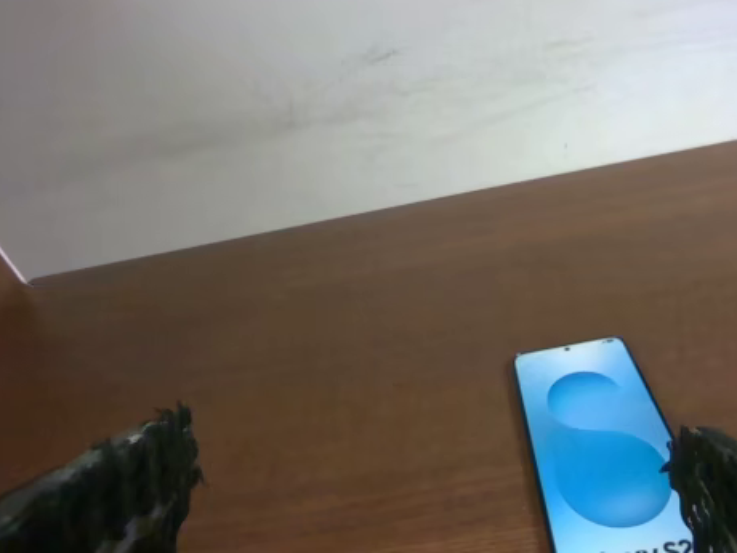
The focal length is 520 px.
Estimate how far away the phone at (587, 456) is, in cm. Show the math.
Actual span ≈ 7.3 cm
Edges: (535, 467), (668, 440)
Span in the image = √((668 - 535)² + (467 - 440)²) = 136 px
Distance from the camera = focal length × actual span / span in the image = 520 × 7.3 / 136 = 27.9 cm
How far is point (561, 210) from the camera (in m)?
0.541
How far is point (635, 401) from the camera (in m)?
0.301
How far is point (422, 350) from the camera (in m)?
0.394
